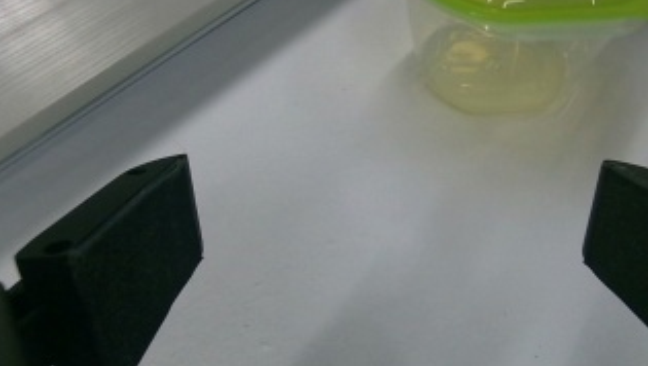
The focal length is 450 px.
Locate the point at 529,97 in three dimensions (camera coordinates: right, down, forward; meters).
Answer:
(0.096, -0.040, 0.201)

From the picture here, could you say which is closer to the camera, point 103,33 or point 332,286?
point 332,286

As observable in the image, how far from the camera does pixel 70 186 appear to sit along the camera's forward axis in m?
0.198

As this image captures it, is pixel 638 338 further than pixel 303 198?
No

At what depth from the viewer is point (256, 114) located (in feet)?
0.698

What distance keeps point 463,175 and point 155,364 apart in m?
0.132

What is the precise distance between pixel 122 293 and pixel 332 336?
0.085m

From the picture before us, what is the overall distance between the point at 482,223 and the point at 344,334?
0.067 metres

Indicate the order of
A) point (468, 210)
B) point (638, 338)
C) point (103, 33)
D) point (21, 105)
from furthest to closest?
point (103, 33)
point (21, 105)
point (468, 210)
point (638, 338)

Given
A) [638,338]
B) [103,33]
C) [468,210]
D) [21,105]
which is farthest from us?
[103,33]

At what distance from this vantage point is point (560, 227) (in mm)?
161

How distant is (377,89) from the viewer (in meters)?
0.214

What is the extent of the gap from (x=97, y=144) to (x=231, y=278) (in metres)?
0.097

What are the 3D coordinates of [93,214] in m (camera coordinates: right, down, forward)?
(-0.039, 0.005, 0.079)

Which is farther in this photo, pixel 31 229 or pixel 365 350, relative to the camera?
pixel 31 229

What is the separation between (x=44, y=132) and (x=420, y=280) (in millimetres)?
178

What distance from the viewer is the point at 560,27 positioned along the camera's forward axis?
14.4 cm

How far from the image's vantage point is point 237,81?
22.7cm

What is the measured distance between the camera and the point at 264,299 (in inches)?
6.21

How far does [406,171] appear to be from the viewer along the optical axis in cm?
18.4

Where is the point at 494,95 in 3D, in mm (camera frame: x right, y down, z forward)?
(81, -41, 205)

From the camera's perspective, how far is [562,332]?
139mm

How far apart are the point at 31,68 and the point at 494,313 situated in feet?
0.768
